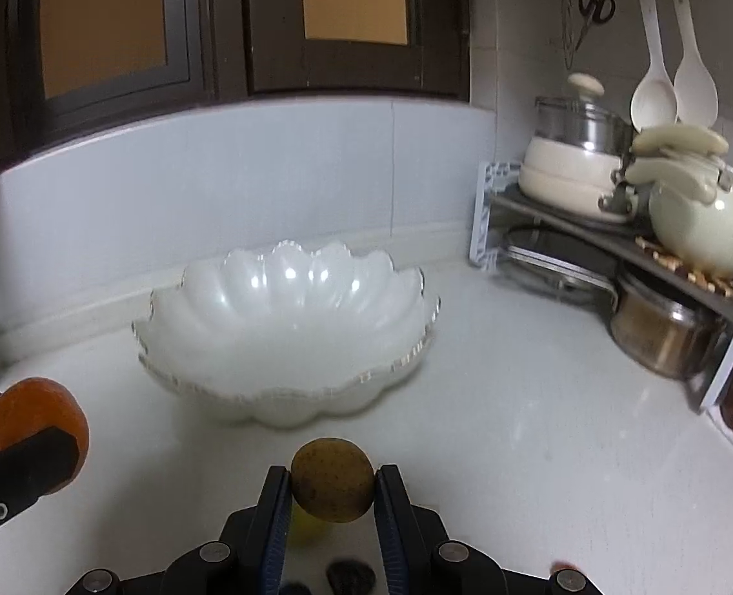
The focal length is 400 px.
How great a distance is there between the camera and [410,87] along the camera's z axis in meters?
0.551

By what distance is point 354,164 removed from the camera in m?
0.505

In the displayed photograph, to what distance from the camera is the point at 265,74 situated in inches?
17.99

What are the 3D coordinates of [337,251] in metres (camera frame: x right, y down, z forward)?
(-0.033, -0.055, 0.468)

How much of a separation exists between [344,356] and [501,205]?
0.339 meters

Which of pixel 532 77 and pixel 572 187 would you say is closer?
pixel 572 187

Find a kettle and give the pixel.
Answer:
(702, 223)

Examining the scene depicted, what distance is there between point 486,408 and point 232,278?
1.015ft

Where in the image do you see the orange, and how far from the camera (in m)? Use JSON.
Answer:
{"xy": [32, 415], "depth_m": 0.086}

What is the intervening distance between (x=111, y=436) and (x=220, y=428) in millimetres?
105

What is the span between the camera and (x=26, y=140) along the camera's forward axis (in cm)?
38.8

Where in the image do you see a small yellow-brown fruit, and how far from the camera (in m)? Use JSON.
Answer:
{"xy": [332, 478], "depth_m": 0.096}

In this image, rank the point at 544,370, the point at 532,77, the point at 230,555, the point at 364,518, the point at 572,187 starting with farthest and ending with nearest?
the point at 532,77 → the point at 572,187 → the point at 544,370 → the point at 364,518 → the point at 230,555

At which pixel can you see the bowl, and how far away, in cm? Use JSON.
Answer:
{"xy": [288, 333], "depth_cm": 41.3}

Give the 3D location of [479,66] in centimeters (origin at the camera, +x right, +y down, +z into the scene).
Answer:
(18.7, -38.3, 55.0)

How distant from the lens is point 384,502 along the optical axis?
0.088 m

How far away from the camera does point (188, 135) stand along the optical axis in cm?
39.8

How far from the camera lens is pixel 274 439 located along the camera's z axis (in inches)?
11.38

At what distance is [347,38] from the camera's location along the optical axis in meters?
0.491

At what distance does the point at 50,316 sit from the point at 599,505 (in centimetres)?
61.8

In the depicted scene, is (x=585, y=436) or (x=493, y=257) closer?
(x=585, y=436)
